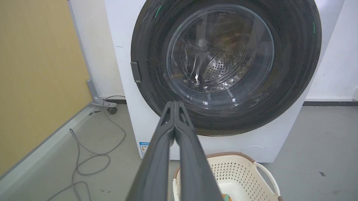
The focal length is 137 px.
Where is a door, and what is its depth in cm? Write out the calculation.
Location: (290, 64)
Edge pixels: (132, 68), (315, 68)
Size in pixels = 315 - 132 = 183 px
Real size: about 48.9 cm
Distance = focal length * real size / size in pixels = 137 * 48.9 / 183 = 36.6 cm
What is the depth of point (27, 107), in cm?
61.8
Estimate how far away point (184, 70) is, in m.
0.467
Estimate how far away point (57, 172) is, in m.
0.631
